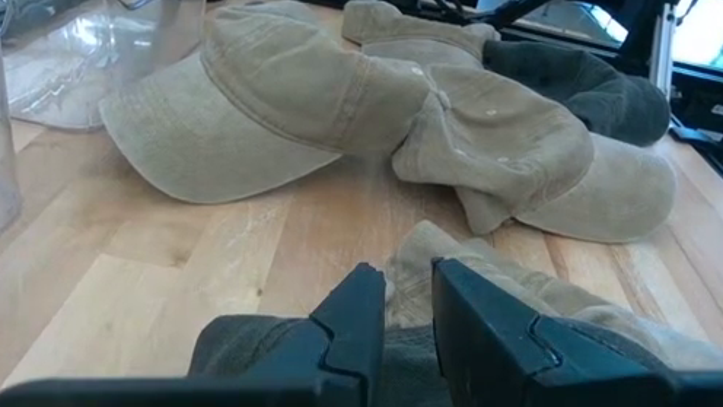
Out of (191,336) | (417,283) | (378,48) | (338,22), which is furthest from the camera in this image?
(338,22)

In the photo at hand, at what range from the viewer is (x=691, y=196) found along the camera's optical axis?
0.45m

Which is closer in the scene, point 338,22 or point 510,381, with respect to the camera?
point 510,381

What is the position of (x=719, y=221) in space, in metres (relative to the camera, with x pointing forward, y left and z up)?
(0.425, -0.324, -0.016)

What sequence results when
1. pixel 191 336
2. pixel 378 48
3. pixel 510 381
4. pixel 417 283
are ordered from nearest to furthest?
pixel 510 381
pixel 191 336
pixel 417 283
pixel 378 48

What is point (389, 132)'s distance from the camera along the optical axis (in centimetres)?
33.0

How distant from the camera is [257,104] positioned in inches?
12.32

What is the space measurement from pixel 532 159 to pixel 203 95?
0.23m

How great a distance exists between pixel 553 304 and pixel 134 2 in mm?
358

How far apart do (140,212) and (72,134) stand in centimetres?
10.4

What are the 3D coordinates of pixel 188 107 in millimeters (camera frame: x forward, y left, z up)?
(308, 114, 63)

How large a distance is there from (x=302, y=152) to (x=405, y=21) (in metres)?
0.28

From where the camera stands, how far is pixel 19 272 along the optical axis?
24.5 centimetres

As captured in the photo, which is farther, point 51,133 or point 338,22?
point 338,22

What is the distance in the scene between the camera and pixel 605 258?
0.35 meters

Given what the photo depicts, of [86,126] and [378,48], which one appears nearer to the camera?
[86,126]

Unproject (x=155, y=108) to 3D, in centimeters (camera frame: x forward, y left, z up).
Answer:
(30.4, 13.4, 6.2)

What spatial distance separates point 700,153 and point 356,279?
0.60m

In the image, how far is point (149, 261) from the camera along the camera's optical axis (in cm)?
26.6

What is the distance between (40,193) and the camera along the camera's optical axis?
0.29 m

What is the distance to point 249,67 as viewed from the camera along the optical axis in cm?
30.9

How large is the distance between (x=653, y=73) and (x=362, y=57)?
1.815ft

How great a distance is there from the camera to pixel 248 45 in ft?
1.02
